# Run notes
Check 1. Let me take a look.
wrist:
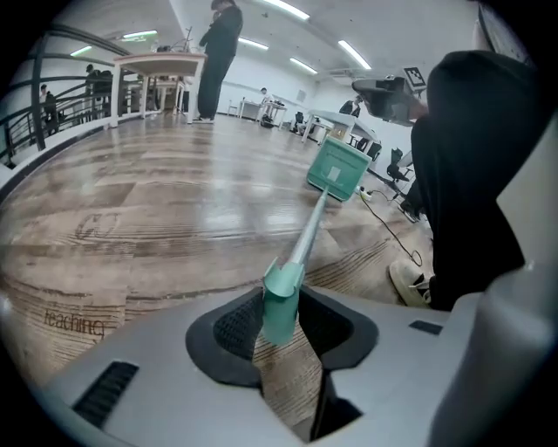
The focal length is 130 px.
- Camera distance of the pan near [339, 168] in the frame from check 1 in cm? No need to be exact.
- 57 cm
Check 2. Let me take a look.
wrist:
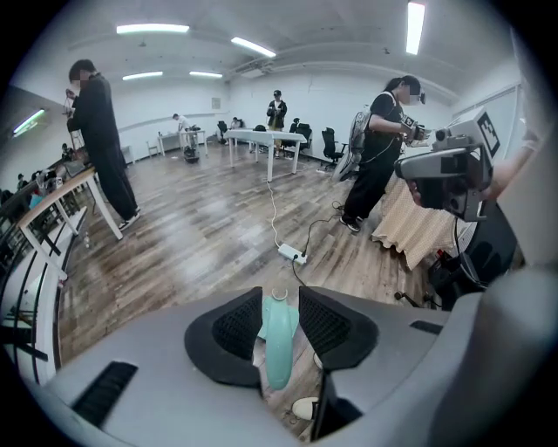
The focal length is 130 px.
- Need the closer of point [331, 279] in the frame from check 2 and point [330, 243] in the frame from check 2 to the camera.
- point [331, 279] in the frame from check 2
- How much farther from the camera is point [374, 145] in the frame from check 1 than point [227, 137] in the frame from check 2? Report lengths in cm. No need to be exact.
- 100 cm
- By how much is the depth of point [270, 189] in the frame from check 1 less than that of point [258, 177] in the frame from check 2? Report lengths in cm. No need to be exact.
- 186 cm
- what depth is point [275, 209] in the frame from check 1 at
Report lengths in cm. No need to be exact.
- 34 cm
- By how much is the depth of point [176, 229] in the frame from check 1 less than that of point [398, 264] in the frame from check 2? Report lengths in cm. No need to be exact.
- 83 cm
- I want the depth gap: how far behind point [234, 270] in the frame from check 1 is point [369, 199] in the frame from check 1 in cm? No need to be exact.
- 61 cm
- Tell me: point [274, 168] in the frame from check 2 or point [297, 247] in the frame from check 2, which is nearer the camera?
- point [297, 247] in the frame from check 2
